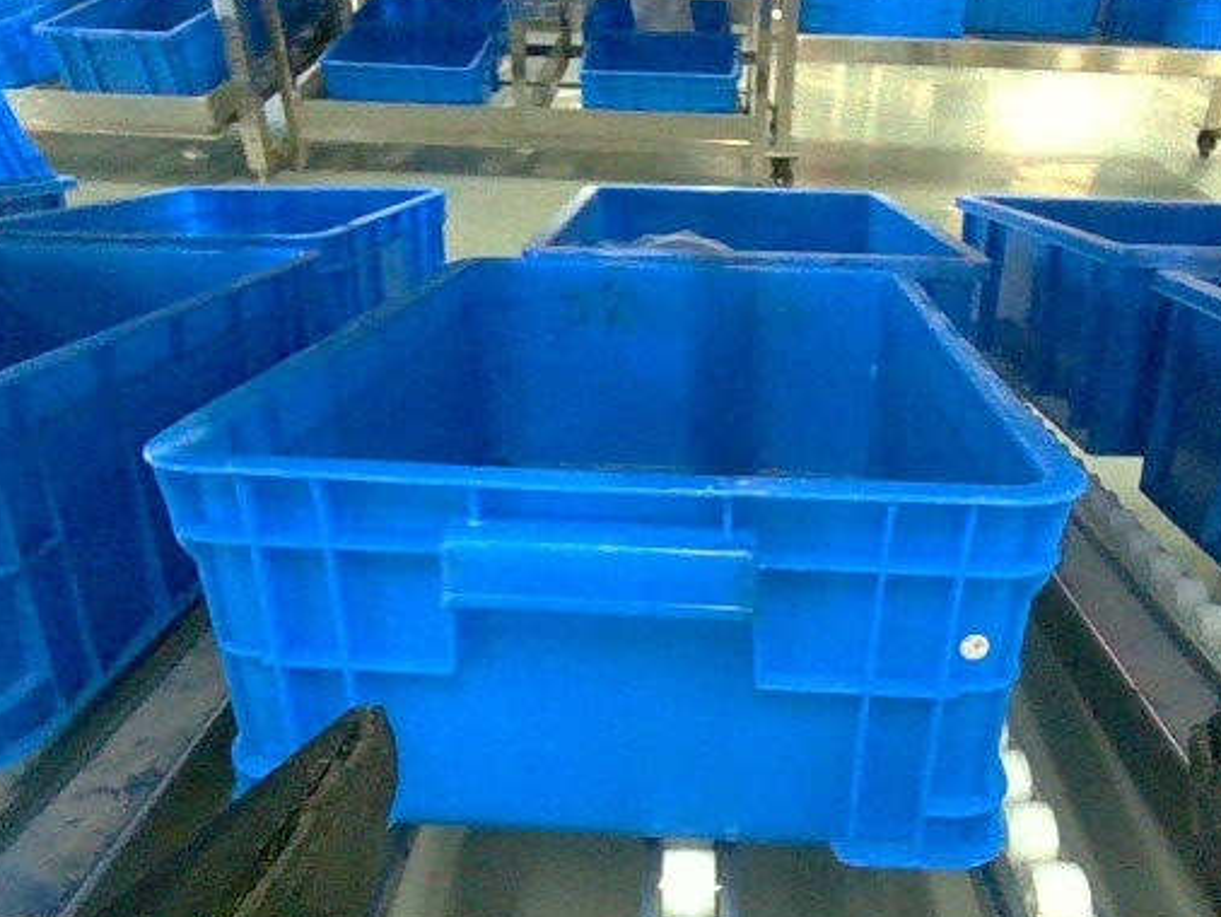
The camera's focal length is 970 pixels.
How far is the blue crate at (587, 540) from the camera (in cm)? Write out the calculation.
Physical span ≈ 29.5 cm
Edges: (167, 501), (1042, 584)
Span in pixels = √((1042 − 167)² + (584 − 501)²) = 879 px
Depth = focal length × physical span / span in pixels = 970 × 29.5 / 879 = 32.6 cm
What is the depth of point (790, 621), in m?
0.33
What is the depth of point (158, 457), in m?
0.32
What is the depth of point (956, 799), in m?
0.36
